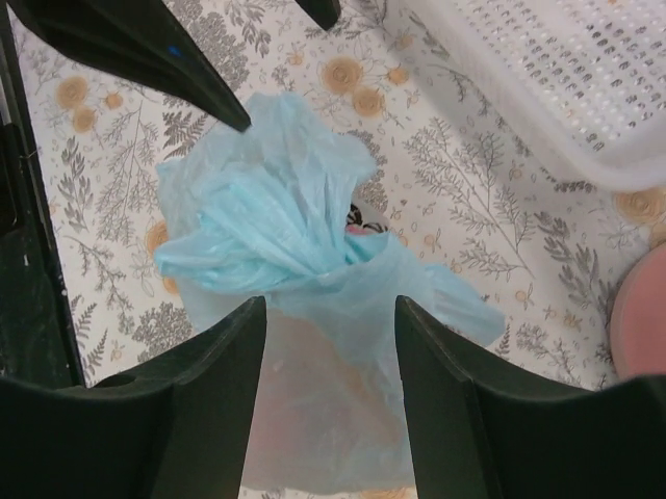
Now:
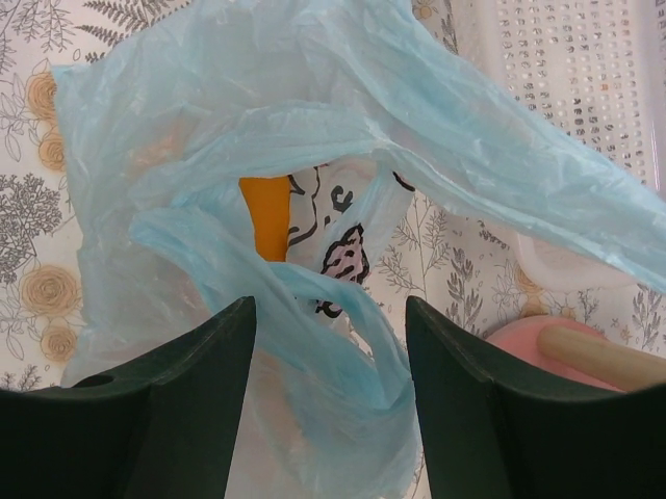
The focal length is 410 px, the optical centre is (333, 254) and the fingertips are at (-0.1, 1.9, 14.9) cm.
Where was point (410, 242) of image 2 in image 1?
[486, 227]
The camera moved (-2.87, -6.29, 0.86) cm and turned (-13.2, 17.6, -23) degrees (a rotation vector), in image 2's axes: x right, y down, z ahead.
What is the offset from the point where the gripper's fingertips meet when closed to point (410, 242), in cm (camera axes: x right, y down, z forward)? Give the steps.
Match in image 1: (486, 227)
Lens distortion: small
Corrected for the turn = (486, 227) rotated by (13.2, -17.6, 23) degrees = (375, 172)
Disparity in y = 172 − 242 = -70 px
Pixels from centre = 172 − 254 = -82 px
Depth = (focal length × move down − pixels from centre × move ahead) / disparity = (410 × (-6.29) − (-82) × 0.86) / (-70) = (-2578.9 − (-70.52)) / (-70) = -2508.38 / (-70) = 35.8 cm
Right of the camera = (x − centre x) × depth / focal length = (410 − 333) × 35.8 / 410 = 6.7 cm
Down from the camera = (y − centre y) × depth / focal length = (242 − 254) × 35.8 / 410 = -1.0 cm
Offset = (right, down, depth) − fingertips = (6.7, -1.0, 35.8) − (-0.1, 1.9, 14.9) = (6.8, -2.9, 20.9) cm
Is that point where the fingertips would close? no
